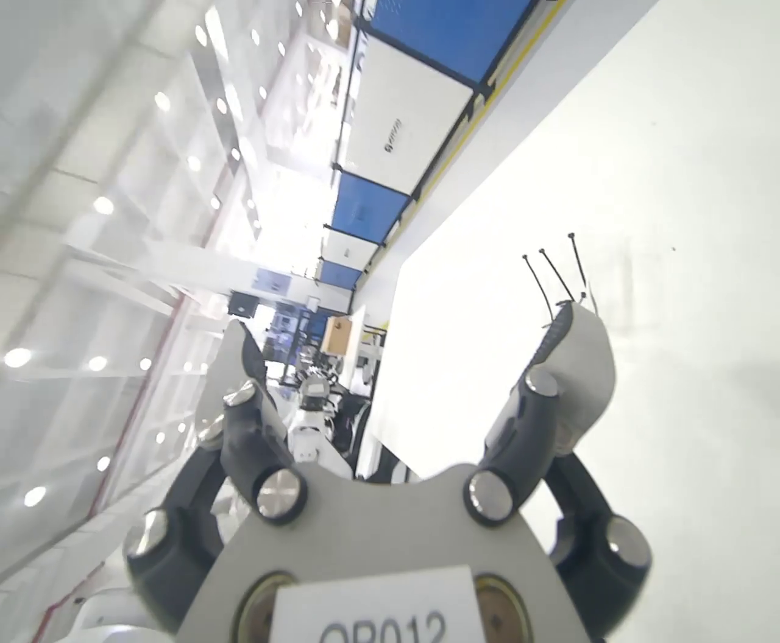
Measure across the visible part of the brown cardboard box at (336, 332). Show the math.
Actual size: about 28.5 cm
Edges: (332, 355), (340, 317)
Size in pixels = sqrt((340 - 332)^2 + (355 - 317)^2) = 39 px
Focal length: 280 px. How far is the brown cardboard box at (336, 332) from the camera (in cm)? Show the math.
Depth = focal length * actual size / size in pixels = 280 * 28.5 / 39 = 204.6 cm
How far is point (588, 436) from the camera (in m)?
0.246
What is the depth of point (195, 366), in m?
6.110
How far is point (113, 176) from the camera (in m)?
3.982
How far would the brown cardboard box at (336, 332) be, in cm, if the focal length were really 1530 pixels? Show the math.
Depth = focal length * actual size / size in pixels = 1530 * 28.5 / 39 = 1118.1 cm
